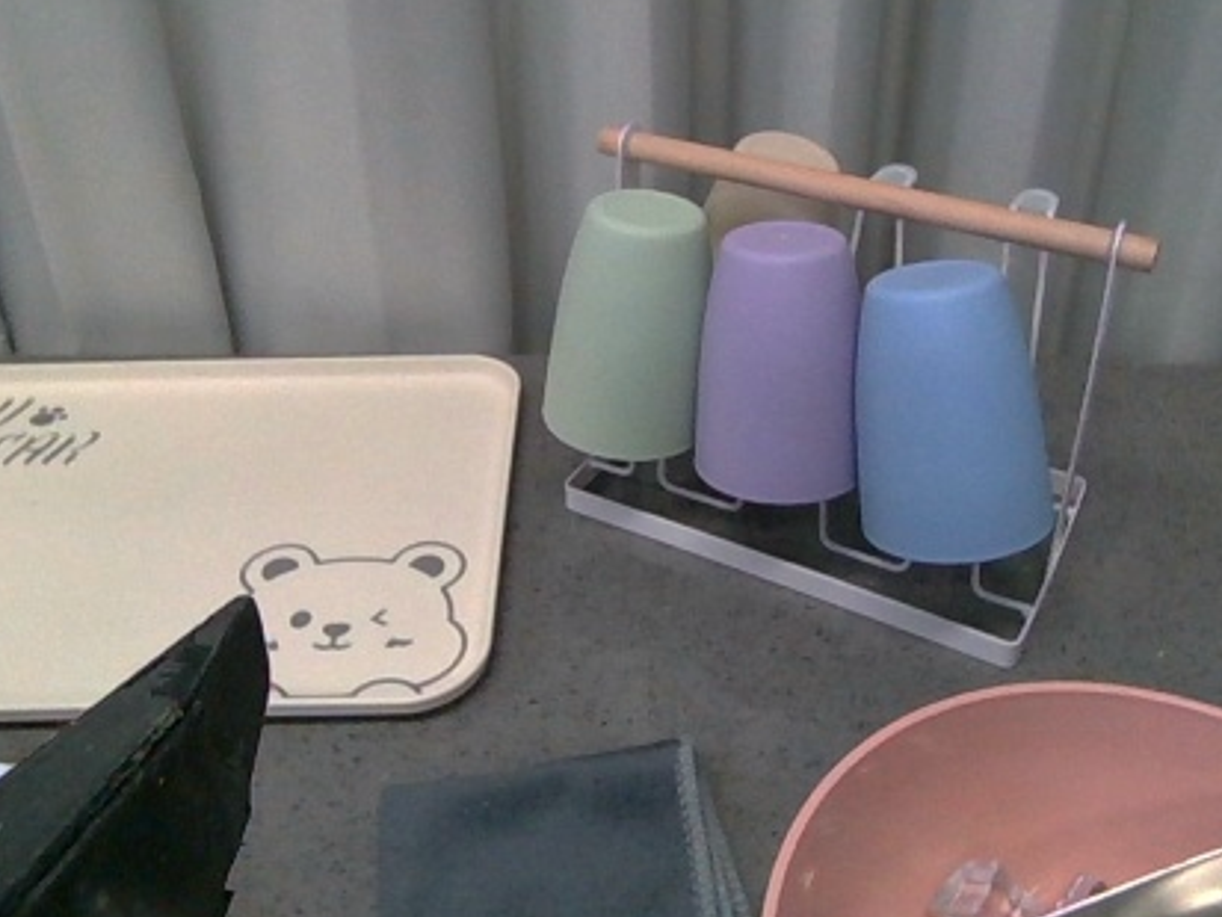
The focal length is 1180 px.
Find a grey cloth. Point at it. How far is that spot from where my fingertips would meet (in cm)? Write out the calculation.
Where the fingertips would meet: pixel (724, 627), depth ≈ 10.0 cm
Grey cloth: pixel (560, 897), depth ≈ 39.9 cm
Ahead = object depth − fingertip depth = 39.9 − 10.0 = 29.9 cm
Right of the fingertips ≈ -3.2 cm
Down from the fingertips ≈ 16.0 cm
Total distance = √(ahead² + right² + down²) = √(29.9² + (-3.2)² + 16.0²) = 34.1 cm
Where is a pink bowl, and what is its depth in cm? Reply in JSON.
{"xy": [1060, 779], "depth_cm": 36.8}
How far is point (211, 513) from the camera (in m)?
0.601
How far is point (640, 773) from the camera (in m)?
0.437
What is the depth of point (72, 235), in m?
0.697
